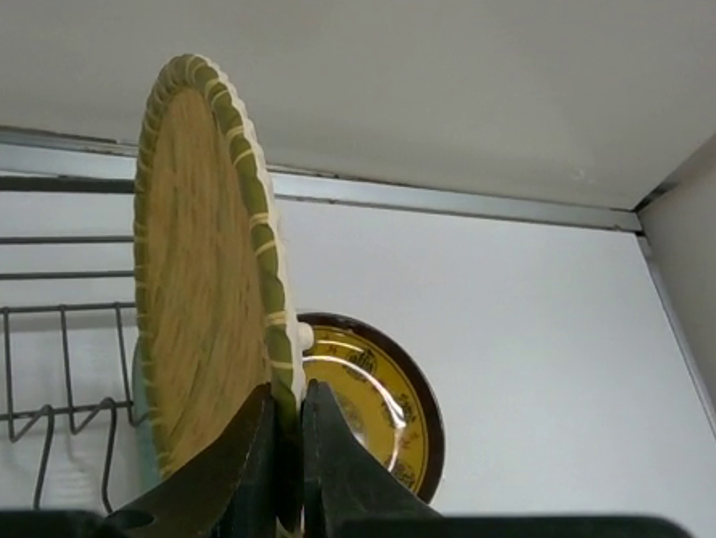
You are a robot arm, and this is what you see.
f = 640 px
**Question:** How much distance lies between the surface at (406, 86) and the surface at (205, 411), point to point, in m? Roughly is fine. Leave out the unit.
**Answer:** 0.32

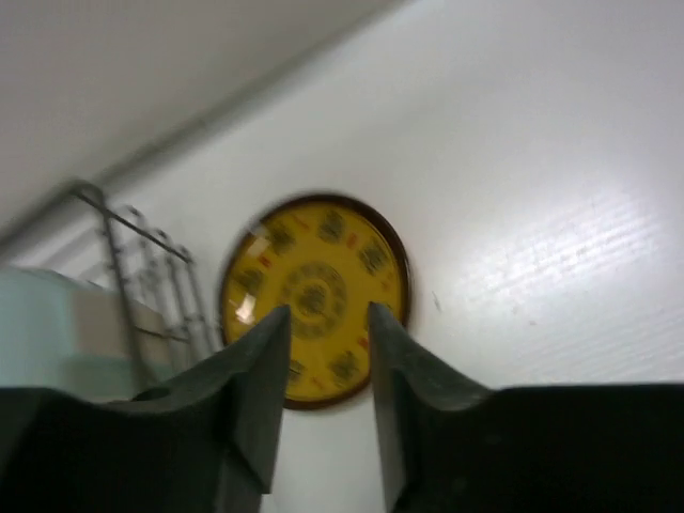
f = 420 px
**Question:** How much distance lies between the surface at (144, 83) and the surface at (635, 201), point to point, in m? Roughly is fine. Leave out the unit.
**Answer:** 0.38

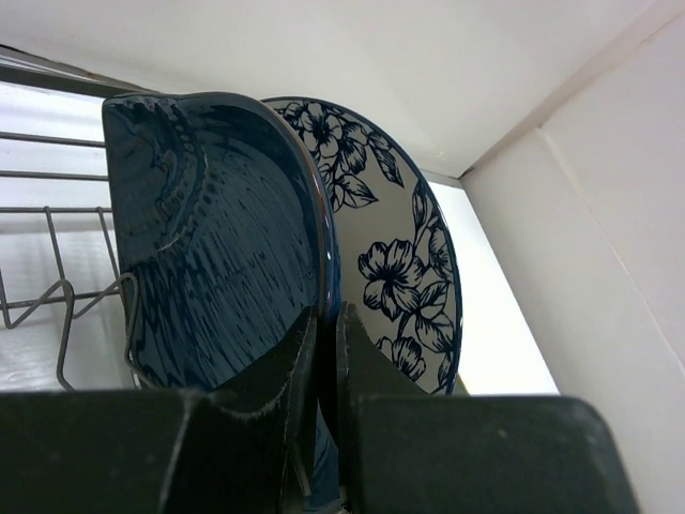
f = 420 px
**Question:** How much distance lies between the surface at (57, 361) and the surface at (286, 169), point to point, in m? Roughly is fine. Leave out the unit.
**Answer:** 0.20

